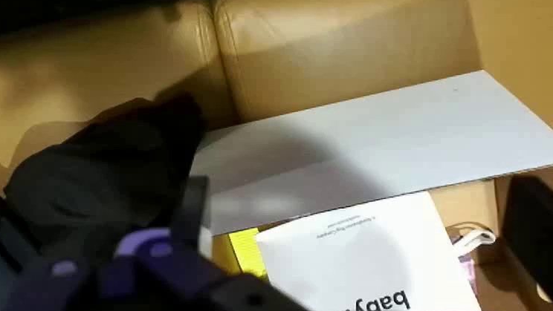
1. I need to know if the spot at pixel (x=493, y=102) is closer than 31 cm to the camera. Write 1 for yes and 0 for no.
0
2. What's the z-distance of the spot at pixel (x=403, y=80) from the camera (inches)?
30 in, roughly.
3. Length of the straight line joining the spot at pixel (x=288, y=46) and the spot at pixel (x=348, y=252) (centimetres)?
Approximately 28 cm.
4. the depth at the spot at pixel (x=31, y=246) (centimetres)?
Its depth is about 65 cm.
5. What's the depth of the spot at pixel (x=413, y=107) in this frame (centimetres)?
That's 68 cm.
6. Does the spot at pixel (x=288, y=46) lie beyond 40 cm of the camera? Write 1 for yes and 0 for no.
1
